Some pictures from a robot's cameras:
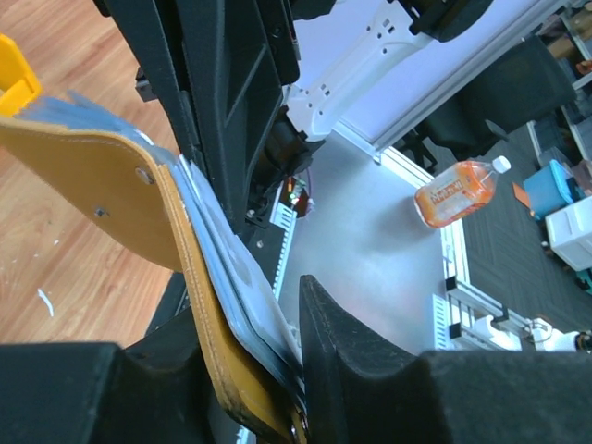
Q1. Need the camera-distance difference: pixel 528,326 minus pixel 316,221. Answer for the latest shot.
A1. 20.3 centimeters

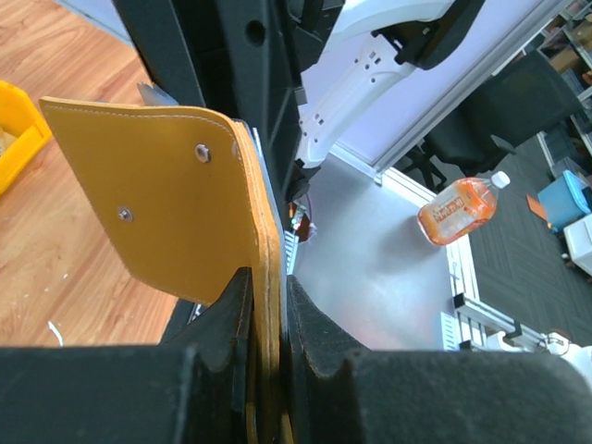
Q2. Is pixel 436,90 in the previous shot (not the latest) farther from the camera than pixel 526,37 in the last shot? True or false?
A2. true

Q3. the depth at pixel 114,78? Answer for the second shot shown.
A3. 68.8 centimeters

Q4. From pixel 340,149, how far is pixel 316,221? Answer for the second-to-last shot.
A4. 23.1 centimeters

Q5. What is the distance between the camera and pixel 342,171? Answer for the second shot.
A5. 90.5 centimeters

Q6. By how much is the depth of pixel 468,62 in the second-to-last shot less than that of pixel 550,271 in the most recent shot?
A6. 248.8 centimeters

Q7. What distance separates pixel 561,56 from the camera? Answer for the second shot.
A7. 537.1 centimeters

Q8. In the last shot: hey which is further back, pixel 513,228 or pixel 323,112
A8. pixel 513,228

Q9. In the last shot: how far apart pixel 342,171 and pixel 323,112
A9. 36.4 centimeters

